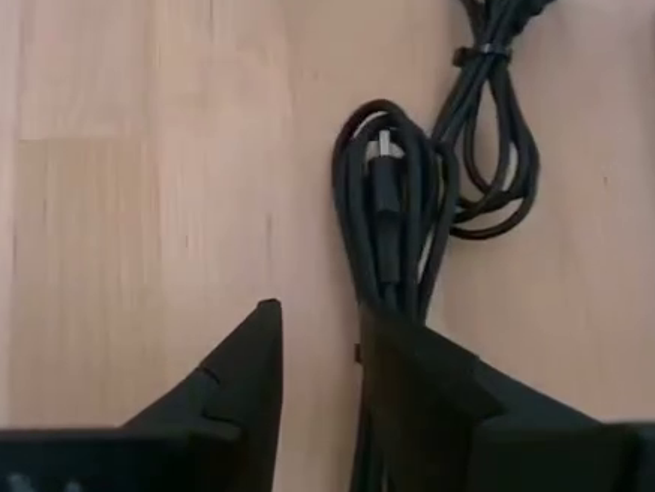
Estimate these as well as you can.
[request] How far from the surface at (176, 30) is the surface at (355, 222) (centimetres)?
[reply] 9.6 centimeters
[request] How far from the surface at (600, 29) is the surface at (373, 86) (centimetres)?
[reply] 10.1 centimeters
[request] How far from the surface at (30, 14) is the surface at (370, 183) (centimetres)?
[reply] 13.6 centimeters
[request] I'm trying to tell which is farther from the camera, the surface at (600, 29) or the surface at (567, 320).
[reply] the surface at (600, 29)
[request] Need depth of the surface at (176, 30) from the camera. In centimetres, please.
[reply] 17.0 centimeters
[request] Is the surface at (355, 222) set back farther from the camera than the surface at (373, 86)? (Y/N)
[reply] N
[request] Does the gap between the lens and the surface at (370, 183) exceed 20 centimeters? (Y/N)
[reply] N
